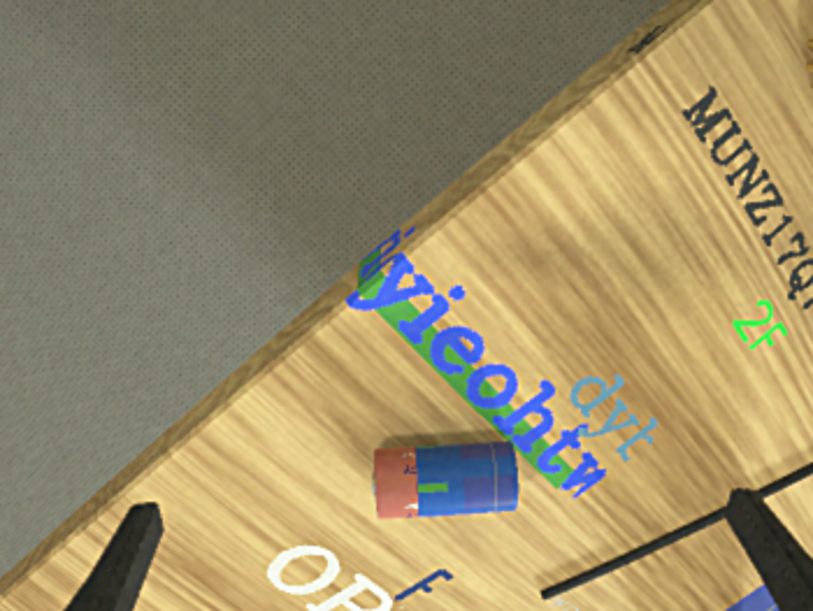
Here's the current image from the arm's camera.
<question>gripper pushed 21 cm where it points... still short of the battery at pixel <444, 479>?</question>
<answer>No</answer>
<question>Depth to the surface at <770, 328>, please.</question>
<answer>24.4 cm</answer>
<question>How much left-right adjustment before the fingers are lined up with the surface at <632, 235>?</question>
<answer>7.2 cm right</answer>
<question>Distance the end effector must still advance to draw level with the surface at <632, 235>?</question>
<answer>13.0 cm</answer>
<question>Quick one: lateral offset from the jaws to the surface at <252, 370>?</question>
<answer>6.1 cm left</answer>
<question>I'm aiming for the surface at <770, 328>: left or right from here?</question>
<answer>Right</answer>
